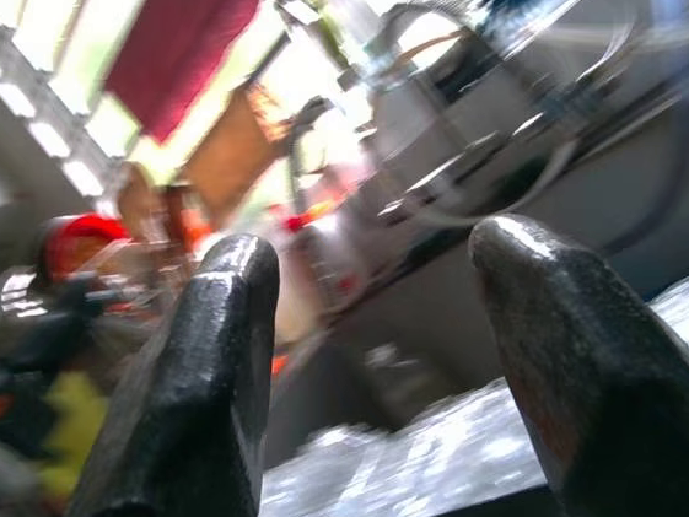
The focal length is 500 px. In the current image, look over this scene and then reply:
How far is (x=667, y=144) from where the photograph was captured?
46.3 centimetres

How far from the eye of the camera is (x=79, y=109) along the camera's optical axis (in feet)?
3.118

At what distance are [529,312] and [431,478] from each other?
110 millimetres

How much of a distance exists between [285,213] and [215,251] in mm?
656

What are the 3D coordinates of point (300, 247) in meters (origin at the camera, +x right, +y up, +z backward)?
(-0.067, 0.017, -0.711)

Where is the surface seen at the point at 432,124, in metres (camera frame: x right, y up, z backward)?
(0.112, 0.172, -0.617)

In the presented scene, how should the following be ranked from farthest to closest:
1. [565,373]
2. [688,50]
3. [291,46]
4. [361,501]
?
[291,46]
[688,50]
[361,501]
[565,373]

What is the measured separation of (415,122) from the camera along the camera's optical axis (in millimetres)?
635

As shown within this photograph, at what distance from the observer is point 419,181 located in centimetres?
64.1

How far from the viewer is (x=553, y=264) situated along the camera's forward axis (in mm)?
71

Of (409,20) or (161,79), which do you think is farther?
(161,79)

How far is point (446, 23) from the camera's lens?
0.523 metres

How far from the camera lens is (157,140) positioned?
842 millimetres

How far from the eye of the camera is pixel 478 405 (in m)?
0.180

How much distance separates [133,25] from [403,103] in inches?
18.85

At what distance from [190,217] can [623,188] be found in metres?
0.654

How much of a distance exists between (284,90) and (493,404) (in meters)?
0.661

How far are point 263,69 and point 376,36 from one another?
21.8cm

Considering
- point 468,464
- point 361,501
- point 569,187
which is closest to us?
point 468,464

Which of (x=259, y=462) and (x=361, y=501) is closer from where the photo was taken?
(x=259, y=462)

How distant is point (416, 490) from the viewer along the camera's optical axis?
0.532 ft

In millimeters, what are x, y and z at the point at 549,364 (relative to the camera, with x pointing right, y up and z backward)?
(29, -15, -68)
